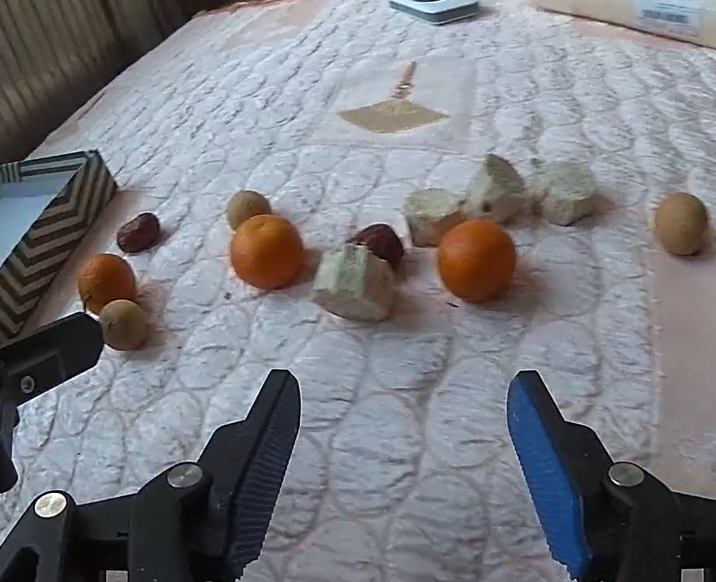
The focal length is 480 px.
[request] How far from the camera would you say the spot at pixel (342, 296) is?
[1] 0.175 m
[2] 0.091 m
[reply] 1
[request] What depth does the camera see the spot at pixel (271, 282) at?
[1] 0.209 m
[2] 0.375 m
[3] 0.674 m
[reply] 1
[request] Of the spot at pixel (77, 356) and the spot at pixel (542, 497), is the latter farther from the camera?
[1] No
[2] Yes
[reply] 1
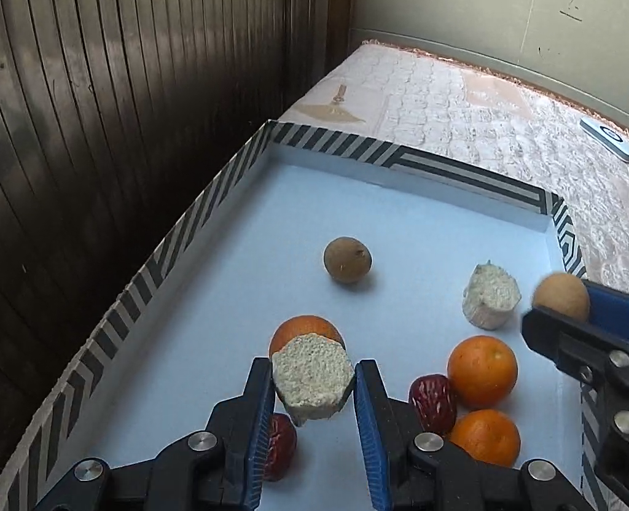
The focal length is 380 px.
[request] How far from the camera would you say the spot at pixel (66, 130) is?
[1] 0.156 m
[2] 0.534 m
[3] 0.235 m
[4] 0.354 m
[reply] 3
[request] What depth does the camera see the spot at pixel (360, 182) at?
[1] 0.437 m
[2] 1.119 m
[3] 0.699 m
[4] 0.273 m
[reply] 4
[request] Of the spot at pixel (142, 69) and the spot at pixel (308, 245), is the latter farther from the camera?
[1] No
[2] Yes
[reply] 1
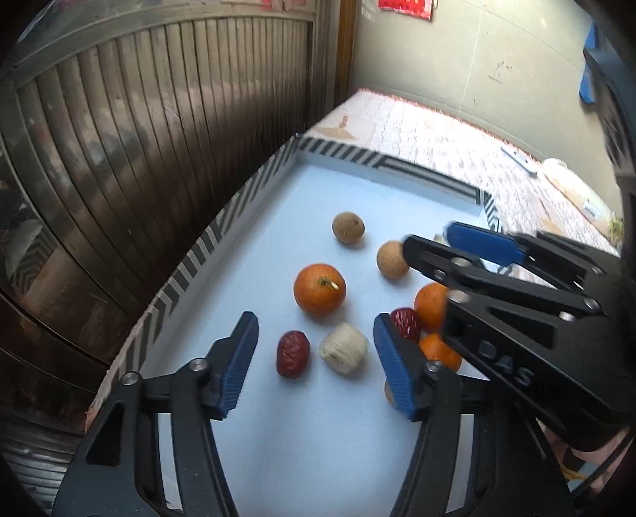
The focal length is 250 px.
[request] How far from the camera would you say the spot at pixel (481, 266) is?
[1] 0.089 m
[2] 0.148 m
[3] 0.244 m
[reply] 1
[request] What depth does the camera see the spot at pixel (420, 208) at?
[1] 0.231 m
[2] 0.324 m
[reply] 1
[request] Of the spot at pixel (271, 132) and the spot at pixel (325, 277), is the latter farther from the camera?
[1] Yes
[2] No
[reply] 2
